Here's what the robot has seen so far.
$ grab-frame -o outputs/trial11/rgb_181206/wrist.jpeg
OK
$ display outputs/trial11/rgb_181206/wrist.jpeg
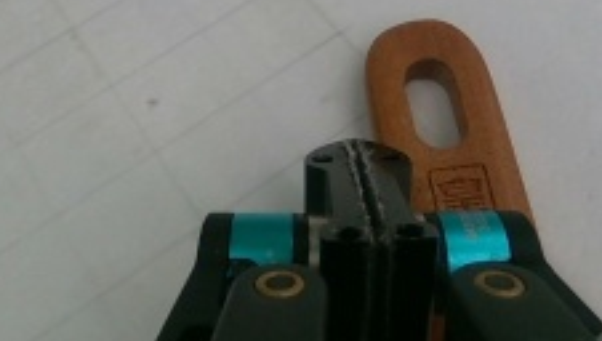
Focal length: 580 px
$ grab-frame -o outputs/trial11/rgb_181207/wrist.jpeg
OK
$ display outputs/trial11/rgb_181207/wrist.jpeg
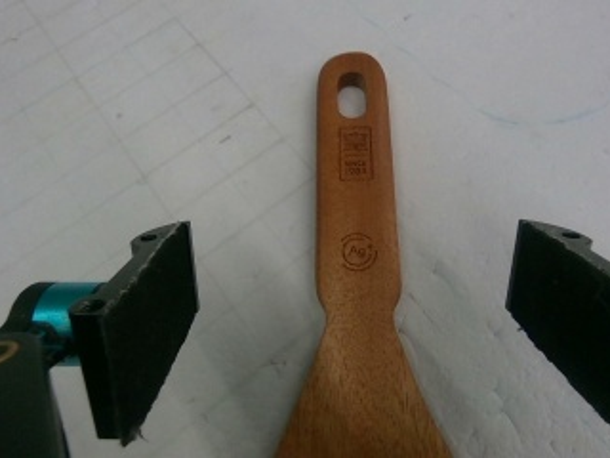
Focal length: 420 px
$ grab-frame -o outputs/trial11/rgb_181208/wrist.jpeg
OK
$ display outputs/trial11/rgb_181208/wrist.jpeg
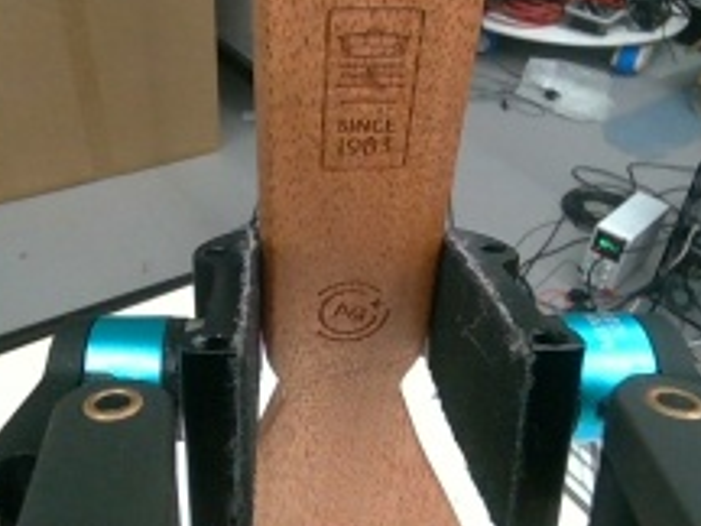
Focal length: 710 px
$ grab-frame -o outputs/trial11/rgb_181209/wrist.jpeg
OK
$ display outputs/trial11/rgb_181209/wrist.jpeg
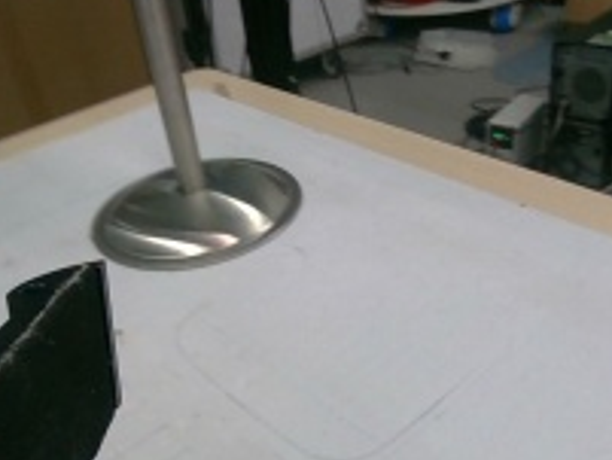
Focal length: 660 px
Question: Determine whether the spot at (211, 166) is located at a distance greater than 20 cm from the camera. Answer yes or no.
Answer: Yes

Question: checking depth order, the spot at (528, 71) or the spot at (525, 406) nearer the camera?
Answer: I'd say the spot at (525, 406).

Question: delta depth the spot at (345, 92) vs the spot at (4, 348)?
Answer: 237.0 cm, approximately.

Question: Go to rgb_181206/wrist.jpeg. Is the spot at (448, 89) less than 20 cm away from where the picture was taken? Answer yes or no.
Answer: Yes

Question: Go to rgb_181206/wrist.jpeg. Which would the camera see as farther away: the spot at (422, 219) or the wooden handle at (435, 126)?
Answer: That would be the wooden handle at (435, 126).

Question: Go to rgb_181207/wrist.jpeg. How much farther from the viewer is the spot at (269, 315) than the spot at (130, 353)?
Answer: Around 6.1 cm deeper.

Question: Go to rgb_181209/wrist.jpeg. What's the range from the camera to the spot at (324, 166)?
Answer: About 50.6 cm from the camera.

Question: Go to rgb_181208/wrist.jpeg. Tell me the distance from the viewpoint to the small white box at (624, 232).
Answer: That's 158.5 cm.

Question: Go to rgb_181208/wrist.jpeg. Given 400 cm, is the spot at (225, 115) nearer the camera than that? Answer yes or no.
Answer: Yes

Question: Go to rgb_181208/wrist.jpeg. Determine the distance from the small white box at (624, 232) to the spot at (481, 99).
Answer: They're about 98.4 cm apart.

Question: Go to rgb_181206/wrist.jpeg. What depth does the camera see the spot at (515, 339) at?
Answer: The camera is 5.9 cm from the spot at (515, 339).

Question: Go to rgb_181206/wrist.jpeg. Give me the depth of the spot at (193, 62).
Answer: 12.8 cm.

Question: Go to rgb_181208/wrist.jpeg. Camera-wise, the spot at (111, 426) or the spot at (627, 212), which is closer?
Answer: The spot at (111, 426) is closer.

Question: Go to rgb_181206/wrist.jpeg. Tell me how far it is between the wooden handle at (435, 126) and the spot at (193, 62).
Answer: Close to 5.4 cm.

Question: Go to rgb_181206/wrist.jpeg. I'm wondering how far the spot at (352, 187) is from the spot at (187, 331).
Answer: approx 3.1 cm

